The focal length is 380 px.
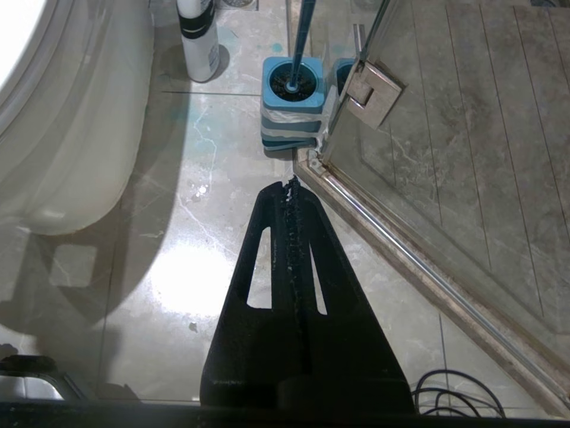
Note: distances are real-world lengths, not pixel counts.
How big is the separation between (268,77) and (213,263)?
0.33 m

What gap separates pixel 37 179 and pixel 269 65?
41.4cm

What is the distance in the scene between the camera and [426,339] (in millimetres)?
663

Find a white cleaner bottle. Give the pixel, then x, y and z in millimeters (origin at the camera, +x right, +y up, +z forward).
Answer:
(199, 35), at (-156, 322, 683)

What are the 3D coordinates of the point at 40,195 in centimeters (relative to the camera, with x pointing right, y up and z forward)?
(-25.2, 2.0, 37.4)

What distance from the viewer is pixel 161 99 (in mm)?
776

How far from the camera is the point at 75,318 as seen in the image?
0.62 m

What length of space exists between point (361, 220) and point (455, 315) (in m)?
0.22

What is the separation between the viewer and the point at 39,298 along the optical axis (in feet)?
2.04

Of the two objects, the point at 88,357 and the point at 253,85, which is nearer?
the point at 88,357

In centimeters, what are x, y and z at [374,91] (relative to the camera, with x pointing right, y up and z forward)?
(10.7, 14.8, 47.5)

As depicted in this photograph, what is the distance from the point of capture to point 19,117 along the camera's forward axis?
0.971ft

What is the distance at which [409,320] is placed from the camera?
0.67 metres

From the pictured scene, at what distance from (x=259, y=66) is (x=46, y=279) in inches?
23.33

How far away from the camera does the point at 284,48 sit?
850 mm

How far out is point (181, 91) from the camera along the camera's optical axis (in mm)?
788

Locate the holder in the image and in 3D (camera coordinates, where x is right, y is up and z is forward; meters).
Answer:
(294, 89), at (0.014, 0.203, 0.631)
